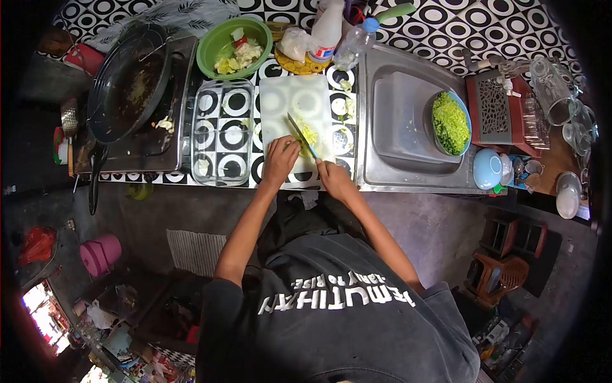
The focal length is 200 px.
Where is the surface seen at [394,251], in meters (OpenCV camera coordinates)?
(0.185, 0.135, 0.359)

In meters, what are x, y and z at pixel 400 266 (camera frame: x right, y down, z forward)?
(0.196, 0.165, 0.341)

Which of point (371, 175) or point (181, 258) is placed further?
point (181, 258)

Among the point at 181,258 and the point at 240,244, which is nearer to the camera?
the point at 240,244

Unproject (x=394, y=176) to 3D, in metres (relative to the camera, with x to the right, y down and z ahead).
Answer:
(0.283, -0.030, 0.576)

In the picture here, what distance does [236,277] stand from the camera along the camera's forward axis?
1.111ft

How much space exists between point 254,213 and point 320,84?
15.74 inches

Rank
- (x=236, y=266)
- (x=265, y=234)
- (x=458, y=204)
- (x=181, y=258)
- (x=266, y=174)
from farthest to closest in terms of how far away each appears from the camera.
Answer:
(x=458, y=204), (x=181, y=258), (x=265, y=234), (x=266, y=174), (x=236, y=266)

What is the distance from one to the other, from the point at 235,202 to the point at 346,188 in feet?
3.537

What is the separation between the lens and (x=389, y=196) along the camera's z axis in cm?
146.7

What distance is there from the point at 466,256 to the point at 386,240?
8.281 ft

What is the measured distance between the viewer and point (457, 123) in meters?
0.432

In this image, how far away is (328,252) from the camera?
345 mm

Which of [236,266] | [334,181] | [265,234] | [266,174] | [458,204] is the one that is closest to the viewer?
[236,266]

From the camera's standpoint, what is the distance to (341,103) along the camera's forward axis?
0.537 m

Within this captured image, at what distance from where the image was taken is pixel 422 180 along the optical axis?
591mm

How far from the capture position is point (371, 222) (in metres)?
0.382

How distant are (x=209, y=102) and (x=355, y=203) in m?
0.488

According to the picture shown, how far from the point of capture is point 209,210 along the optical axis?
1.319 meters

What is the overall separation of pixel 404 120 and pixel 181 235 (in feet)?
5.376

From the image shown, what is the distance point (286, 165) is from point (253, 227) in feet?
0.575

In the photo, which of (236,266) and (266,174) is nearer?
(236,266)

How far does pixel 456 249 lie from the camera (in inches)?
66.92
